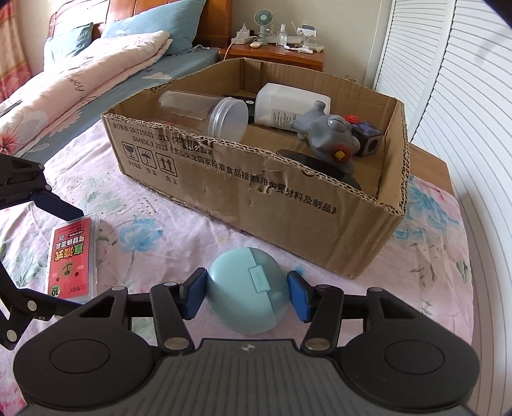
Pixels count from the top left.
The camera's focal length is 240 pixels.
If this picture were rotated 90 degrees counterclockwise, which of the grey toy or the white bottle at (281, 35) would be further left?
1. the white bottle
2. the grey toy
1
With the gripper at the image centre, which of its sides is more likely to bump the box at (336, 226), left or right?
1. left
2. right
2
